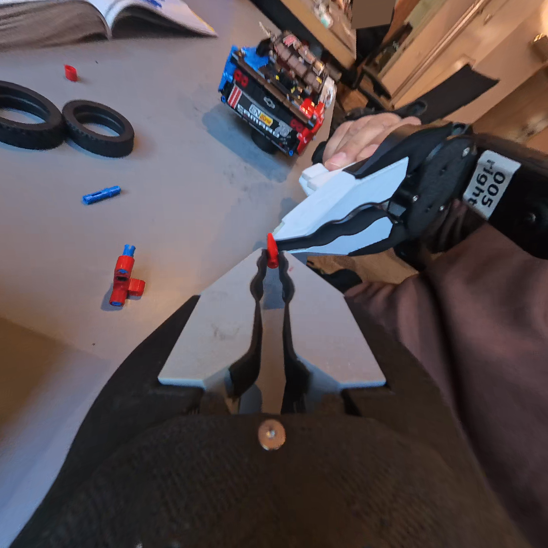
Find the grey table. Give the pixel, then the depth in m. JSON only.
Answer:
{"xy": [177, 183], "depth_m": 0.201}

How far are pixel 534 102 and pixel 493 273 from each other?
7401 millimetres

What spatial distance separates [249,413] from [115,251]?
134 millimetres

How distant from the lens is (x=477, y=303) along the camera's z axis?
217mm

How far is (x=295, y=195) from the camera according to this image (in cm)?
30.1

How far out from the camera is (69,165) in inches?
6.15

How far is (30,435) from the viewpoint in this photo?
94 mm

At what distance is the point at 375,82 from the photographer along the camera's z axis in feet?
4.36

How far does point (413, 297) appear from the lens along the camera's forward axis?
266 mm

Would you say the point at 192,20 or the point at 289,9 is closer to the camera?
the point at 192,20

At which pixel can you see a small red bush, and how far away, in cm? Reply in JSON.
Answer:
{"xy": [71, 72], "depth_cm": 18.5}

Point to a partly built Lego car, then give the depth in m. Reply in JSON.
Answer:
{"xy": [275, 98], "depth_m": 0.244}

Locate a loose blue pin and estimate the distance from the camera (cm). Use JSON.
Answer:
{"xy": [100, 195], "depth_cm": 15.3}

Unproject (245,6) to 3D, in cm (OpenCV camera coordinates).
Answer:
(-7.5, -70.2, 60.4)

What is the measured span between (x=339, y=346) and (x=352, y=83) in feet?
11.18

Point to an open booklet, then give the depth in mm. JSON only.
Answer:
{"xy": [118, 14], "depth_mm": 239}

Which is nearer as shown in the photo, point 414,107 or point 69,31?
point 69,31

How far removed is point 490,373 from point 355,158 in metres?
0.20

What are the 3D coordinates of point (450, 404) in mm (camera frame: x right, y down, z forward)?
(145, 107, 189)

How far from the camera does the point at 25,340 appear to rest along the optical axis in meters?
0.11

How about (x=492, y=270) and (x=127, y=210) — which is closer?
(x=127, y=210)

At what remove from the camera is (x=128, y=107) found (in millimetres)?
210
